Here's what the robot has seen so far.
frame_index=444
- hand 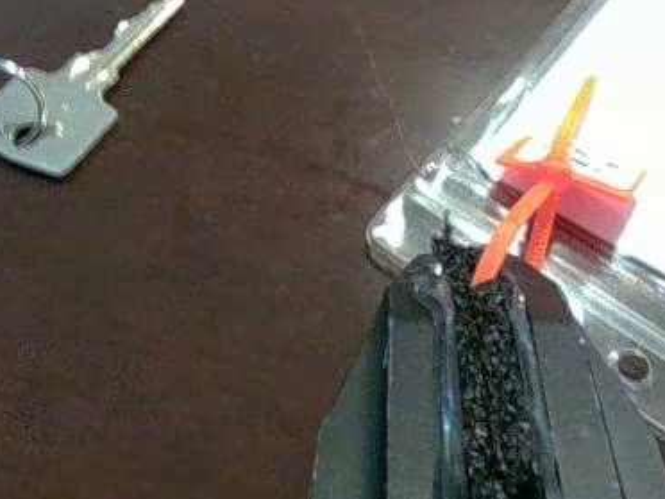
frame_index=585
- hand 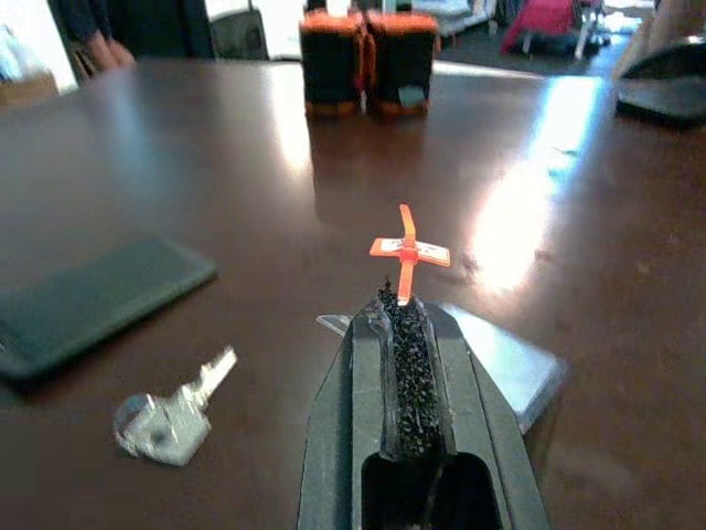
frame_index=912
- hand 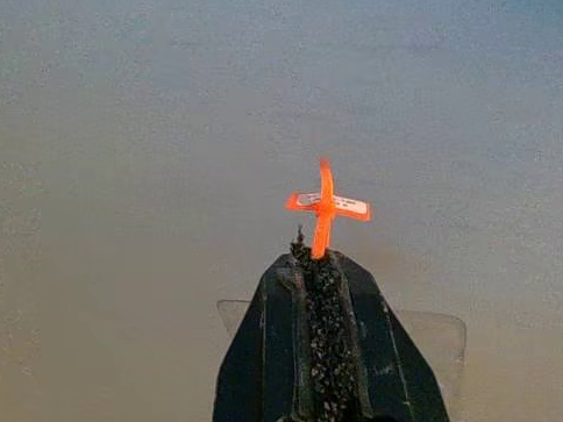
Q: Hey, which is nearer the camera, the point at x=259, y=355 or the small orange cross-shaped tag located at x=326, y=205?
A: the point at x=259, y=355
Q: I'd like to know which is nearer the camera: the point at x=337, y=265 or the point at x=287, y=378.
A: the point at x=287, y=378
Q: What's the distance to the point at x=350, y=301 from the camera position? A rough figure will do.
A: 86 millimetres
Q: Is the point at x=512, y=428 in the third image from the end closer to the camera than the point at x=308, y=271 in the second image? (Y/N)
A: Y
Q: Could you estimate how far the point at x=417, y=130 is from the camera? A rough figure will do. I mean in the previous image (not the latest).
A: 449 millimetres
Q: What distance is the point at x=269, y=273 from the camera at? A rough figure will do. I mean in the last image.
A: 95 millimetres
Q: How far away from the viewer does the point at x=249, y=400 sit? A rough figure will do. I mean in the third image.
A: 69 millimetres
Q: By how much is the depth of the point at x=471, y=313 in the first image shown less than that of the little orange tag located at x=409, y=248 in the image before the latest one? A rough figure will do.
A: 31 millimetres
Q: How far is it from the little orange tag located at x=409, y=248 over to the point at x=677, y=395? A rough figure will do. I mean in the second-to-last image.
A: 147 millimetres
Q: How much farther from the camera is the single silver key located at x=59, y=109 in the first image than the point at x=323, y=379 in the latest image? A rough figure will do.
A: 85 millimetres
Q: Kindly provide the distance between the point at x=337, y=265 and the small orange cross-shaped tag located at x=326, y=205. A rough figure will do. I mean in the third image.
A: 26 millimetres
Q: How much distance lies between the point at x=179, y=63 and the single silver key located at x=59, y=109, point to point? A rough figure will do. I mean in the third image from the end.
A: 27 millimetres
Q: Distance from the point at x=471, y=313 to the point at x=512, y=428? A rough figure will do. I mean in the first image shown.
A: 18 millimetres
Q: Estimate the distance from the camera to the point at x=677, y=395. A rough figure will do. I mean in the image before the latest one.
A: 185 millimetres
